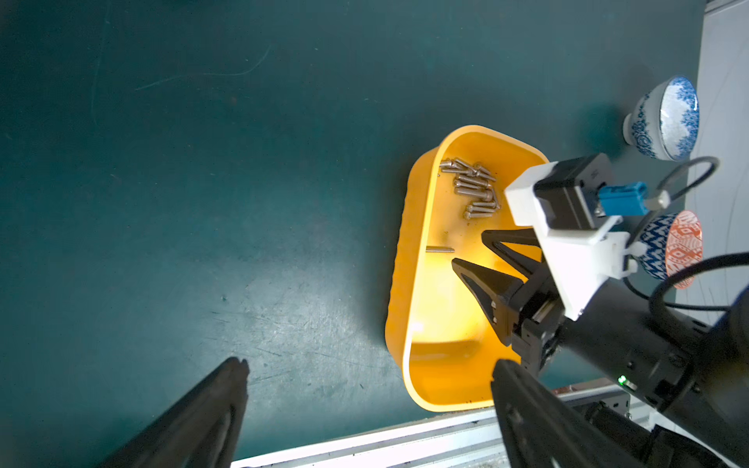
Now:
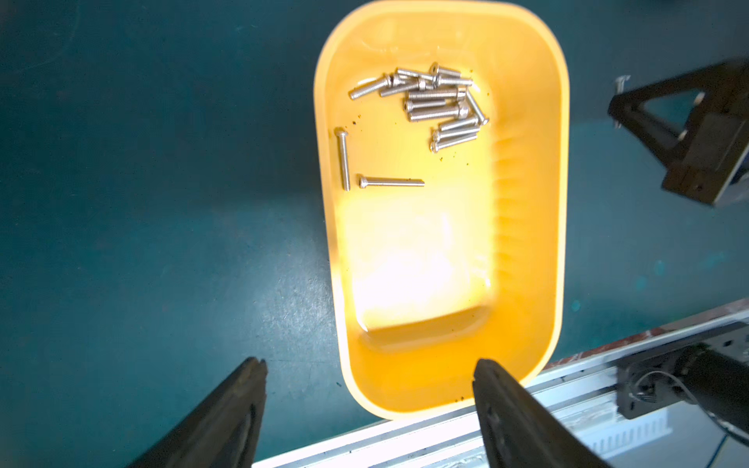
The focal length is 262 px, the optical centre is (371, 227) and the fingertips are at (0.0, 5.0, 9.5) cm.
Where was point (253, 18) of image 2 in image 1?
[377, 97]
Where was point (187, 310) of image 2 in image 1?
[263, 292]
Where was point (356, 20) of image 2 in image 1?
[464, 131]
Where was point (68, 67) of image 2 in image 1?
[245, 82]
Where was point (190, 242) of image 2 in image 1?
[286, 236]
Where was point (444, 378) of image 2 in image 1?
[455, 386]
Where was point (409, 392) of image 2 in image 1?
[436, 391]
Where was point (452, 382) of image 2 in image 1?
[460, 389]
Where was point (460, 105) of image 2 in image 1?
[487, 192]
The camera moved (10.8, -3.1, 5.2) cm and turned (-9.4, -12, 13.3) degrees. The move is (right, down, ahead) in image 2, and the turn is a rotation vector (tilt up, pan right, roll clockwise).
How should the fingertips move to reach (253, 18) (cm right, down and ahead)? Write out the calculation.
Same point in image 1: (377, 97)
Lens distortion: small
Without the rotation = (377, 97) rotated by (9.4, 12, -13.3) degrees = (397, 31)
Disparity in x = 397 - 253 = 144 px
Pixels from centre = 397 - 371 = 26 px
Depth = (focal length * move right - pixels from centre * move ahead) / disparity = (262 * 10.8 - 26 * 5.2) / 144 = (2829.6 - 135.2) / 144 = 2694.4 / 144 = 18.7 cm
Right of the camera ~ -8.4 cm
Down from the camera ~ -14.0 cm
Offset = (right, down, depth) - fingertips = (-8.4, -14.0, 18.7) - (0.0, 5.0, 9.5) = (-8.4, -19.0, 9.2) cm
Would the fingertips close on that exact spot? no
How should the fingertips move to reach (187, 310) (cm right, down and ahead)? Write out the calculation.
Same point in image 1: (263, 292)
Lens distortion: small
Without the rotation = (263, 292) rotated by (9.4, 12, -13.3) degrees = (336, 261)
Disparity in x = 336 - 187 = 149 px
Pixels from centre = 336 - 371 = -35 px
Depth = (focal length * move right - pixels from centre * move ahead) / disparity = (262 * 10.8 - (-35) * 5.2) / 149 = (2829.6 - (-182)) / 149 = 3011.6 / 149 = 20.2 cm
Right of the camera ~ -14.2 cm
Down from the camera ~ 6.0 cm
Offset = (right, down, depth) - fingertips = (-14.2, 6.0, 20.2) - (0.0, 5.0, 9.5) = (-14.2, 1.0, 10.7) cm
Would the fingertips close on that exact spot? no
